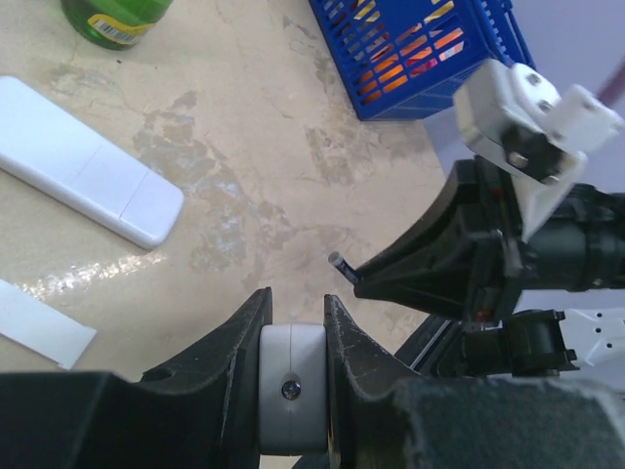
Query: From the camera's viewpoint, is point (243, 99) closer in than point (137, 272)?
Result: no
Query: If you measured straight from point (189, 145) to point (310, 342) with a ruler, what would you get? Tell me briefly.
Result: Close to 277 mm.
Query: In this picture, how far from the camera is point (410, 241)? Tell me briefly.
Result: 252 mm, roughly.
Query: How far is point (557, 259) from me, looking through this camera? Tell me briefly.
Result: Roughly 202 mm.
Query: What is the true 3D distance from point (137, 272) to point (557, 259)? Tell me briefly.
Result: Somewhere around 266 mm.
